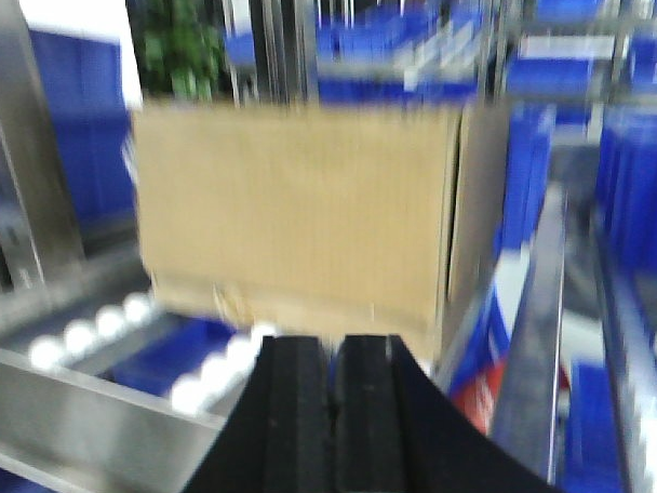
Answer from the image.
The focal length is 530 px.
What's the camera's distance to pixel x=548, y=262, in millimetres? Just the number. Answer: 565
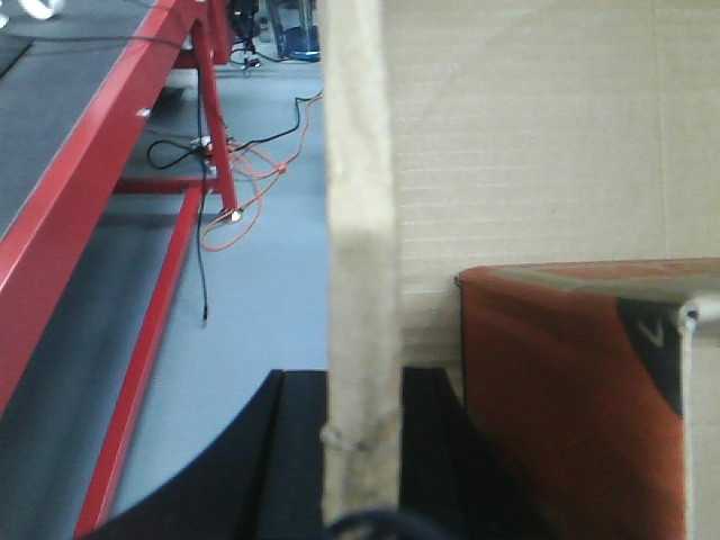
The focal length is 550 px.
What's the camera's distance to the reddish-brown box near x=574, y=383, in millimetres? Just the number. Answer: 122
